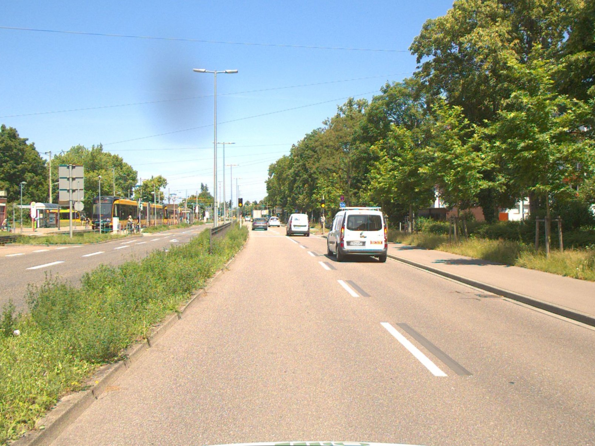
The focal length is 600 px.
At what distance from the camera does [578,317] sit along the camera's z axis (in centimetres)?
969

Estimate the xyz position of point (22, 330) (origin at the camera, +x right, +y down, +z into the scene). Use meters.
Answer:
(-3.19, 1.19, 6.92)

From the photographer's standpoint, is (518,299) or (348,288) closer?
(518,299)

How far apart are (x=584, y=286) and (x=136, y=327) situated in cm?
965

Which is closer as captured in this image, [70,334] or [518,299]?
[70,334]

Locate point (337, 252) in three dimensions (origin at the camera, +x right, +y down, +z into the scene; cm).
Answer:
(149, 106, 2236)

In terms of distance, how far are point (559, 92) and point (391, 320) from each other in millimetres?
15397

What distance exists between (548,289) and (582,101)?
7239mm

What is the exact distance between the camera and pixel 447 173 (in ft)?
82.7

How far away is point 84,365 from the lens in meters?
5.12

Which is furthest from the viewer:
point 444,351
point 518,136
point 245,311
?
point 518,136

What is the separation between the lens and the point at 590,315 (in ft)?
30.6

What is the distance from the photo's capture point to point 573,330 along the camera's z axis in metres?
8.58

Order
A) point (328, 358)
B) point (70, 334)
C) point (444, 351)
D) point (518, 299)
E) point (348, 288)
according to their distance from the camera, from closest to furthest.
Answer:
point (70, 334) → point (328, 358) → point (444, 351) → point (518, 299) → point (348, 288)

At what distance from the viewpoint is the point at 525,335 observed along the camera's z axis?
26.7 feet

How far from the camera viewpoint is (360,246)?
20.6 m

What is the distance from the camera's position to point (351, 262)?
798 inches

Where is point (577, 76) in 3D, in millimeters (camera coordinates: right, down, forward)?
(9077, -4523, 19559)

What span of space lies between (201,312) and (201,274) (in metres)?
3.64

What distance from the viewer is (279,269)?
17405mm

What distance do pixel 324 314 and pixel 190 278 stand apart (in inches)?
106

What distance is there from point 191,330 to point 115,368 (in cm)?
250

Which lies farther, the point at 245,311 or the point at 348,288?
the point at 348,288
